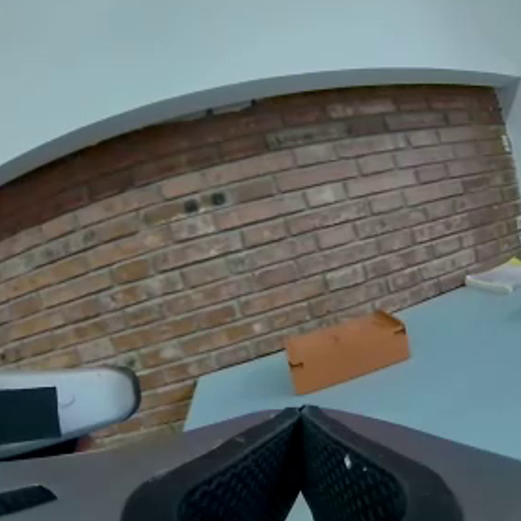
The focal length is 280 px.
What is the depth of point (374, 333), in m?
0.544
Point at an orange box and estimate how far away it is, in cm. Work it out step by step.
Location: (350, 350)
Endpoints: (289, 368), (407, 333)
Span in pixels = sqrt((407 - 289)^2 + (368 - 333)^2) = 123 px
Real span: about 24.2 cm
Distance = focal length * real span / span in pixels = 280 * 24.2 / 123 = 55.1 cm
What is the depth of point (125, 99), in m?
0.503
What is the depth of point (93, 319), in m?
0.659
